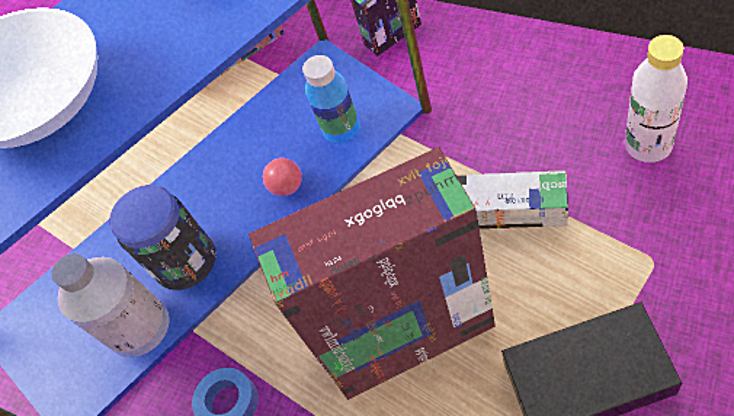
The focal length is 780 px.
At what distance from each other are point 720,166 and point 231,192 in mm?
509

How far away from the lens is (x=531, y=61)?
870mm

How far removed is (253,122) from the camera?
89.4cm

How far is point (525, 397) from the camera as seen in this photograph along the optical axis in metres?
0.647

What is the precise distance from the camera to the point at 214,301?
2.578ft

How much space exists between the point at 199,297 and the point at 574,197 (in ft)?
1.273

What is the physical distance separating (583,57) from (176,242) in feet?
1.576

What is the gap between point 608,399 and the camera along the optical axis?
2.072 feet

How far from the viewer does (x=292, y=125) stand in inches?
34.65

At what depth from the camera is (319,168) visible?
0.843 metres

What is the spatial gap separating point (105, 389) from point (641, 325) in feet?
1.636

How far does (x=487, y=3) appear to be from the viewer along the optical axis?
4.050 ft

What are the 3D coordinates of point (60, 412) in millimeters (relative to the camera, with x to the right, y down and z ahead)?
(-283, 190, 760)

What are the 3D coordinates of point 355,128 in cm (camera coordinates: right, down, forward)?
(-1.2, -8.6, 84.9)
